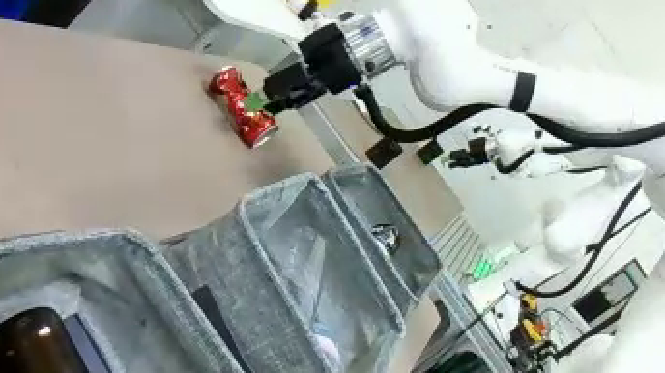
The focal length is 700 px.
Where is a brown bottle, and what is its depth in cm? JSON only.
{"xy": [39, 362], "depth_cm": 40.0}
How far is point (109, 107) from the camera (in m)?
0.766
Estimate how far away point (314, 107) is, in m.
2.147
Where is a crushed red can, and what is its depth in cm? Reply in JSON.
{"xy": [254, 124], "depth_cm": 100.2}
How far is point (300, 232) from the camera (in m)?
0.831
